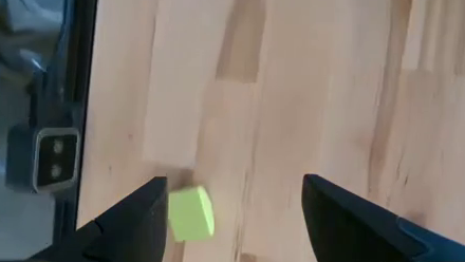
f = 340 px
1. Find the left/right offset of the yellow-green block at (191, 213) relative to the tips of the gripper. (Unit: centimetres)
2.2 to the left
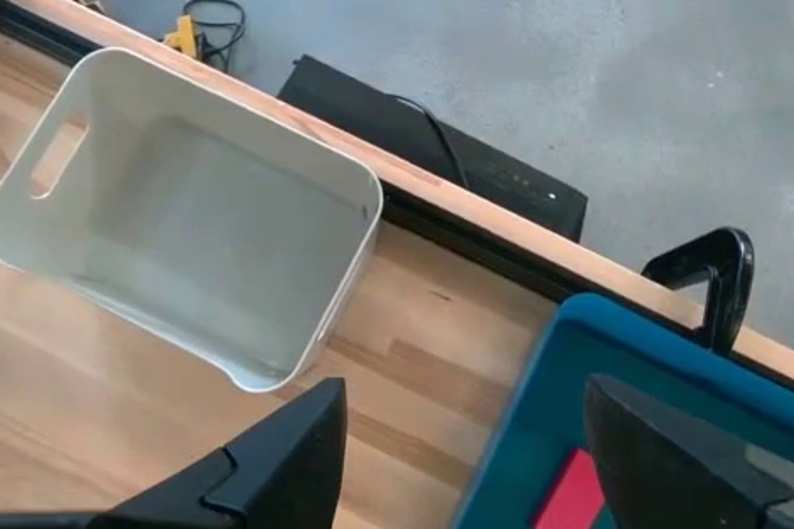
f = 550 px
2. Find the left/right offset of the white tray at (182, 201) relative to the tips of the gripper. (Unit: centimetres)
17.8 to the left
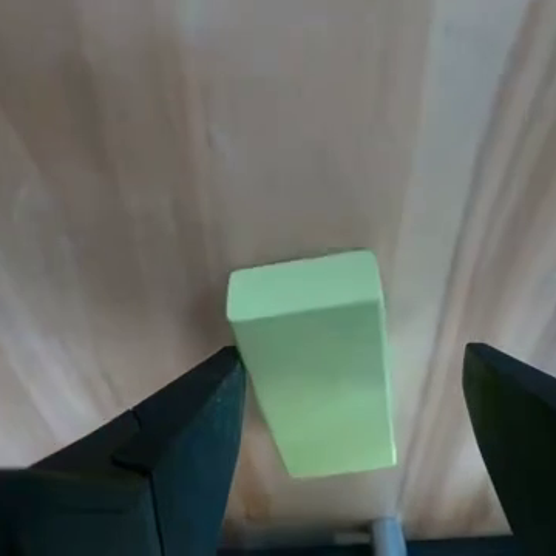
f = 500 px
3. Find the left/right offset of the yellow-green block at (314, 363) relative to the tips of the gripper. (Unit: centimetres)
1.0 to the left
